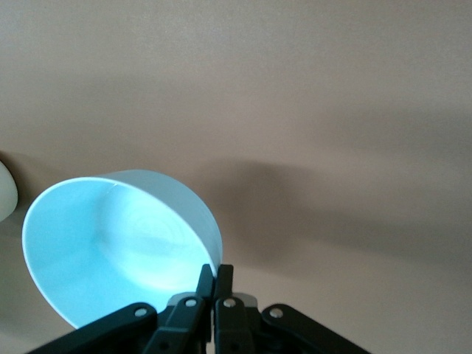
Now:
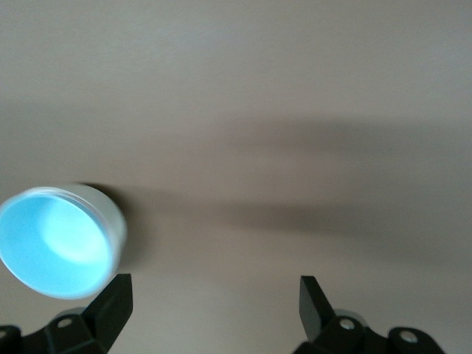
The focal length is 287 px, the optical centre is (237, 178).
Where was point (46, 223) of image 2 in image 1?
out of view
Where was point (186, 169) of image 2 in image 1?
[55, 145]
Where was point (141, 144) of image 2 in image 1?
[18, 119]
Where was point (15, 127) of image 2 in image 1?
out of view
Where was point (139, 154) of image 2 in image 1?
[18, 128]
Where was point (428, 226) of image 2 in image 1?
[279, 228]
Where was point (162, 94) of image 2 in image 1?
[26, 73]
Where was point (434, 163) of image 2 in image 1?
[277, 158]
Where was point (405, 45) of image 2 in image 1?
[230, 25]
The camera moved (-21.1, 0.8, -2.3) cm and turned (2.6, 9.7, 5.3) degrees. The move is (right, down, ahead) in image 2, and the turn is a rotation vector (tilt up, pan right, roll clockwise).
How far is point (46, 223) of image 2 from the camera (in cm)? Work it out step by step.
Same point in image 1: out of view, so can't triangulate
Depth ≈ 32.1 cm
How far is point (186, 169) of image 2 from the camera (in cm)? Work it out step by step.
Same point in image 1: (55, 145)
Lens distortion: small
Without the rotation = (55, 145) rotated by (-2.6, -9.7, -5.3) degrees = (-23, 176)
Parallax in x = -23 - 186 = -209 px
Pixels from centre = -23 - 237 = -260 px
Depth = (focal length × move right - pixels from centre × move ahead) / parallax = (287 × (-21.1) - (-260) × (-2.3)) / (-209) = (-6055.7 - 598) / (-209) = -6653.7 / (-209) = 31.8 cm
